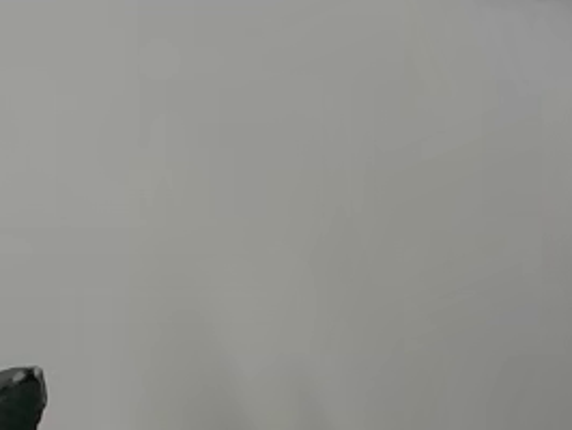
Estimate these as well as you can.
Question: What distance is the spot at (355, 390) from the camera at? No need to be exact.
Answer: About 167 millimeters

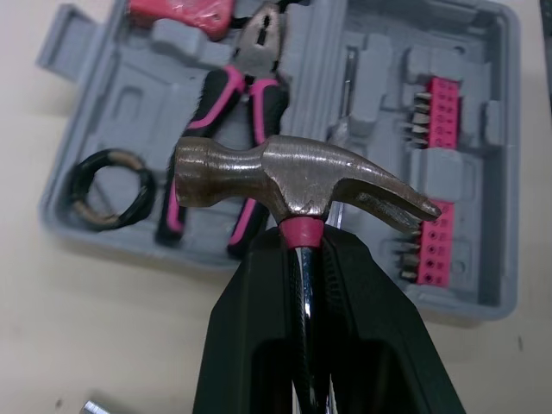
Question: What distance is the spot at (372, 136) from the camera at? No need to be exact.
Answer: About 190 millimeters

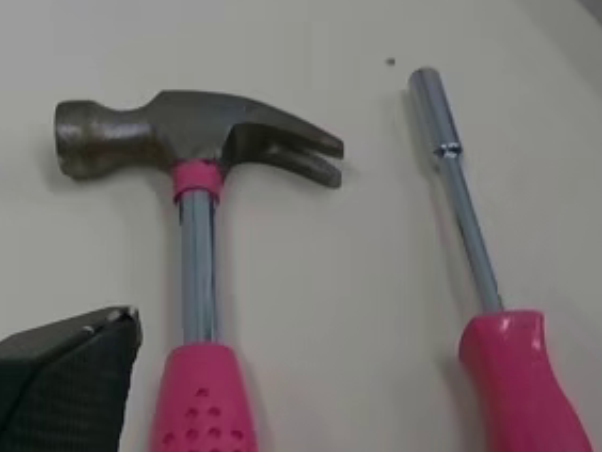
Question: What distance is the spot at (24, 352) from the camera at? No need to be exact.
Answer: About 78 millimeters

